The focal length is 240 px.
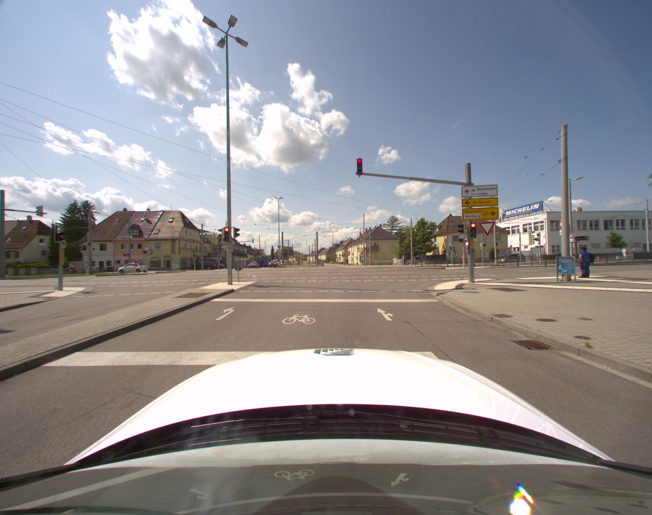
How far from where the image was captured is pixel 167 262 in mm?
54664

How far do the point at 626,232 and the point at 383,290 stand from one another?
72.9 metres

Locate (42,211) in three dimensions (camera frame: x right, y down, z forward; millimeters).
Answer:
(-24389, -3713, 20622)

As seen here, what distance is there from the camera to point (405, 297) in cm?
923

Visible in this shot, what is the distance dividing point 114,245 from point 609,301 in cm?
6522

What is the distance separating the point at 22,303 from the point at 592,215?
260 feet

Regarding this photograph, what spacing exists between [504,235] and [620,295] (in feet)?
161

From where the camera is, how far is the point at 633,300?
22.6 ft

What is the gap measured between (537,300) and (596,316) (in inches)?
81.7

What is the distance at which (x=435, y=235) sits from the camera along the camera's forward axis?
4656 centimetres

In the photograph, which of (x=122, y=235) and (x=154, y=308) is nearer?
(x=154, y=308)

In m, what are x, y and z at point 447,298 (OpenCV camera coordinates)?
(4.03, 1.45, 8.44)

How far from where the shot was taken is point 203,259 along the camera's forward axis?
48296 mm

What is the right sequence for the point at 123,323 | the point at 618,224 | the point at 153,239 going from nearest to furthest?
the point at 123,323
the point at 153,239
the point at 618,224

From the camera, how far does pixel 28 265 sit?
141 ft

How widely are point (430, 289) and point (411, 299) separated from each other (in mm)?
3028

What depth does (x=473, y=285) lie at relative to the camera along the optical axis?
1200 centimetres

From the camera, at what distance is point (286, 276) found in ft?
60.0

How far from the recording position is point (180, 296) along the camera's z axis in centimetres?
902

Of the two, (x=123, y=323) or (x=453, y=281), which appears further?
(x=453, y=281)

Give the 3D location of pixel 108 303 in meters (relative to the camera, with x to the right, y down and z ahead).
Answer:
(-7.90, 1.67, 8.67)

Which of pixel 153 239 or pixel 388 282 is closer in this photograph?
pixel 388 282

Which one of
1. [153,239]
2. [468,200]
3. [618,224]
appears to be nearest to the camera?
[468,200]
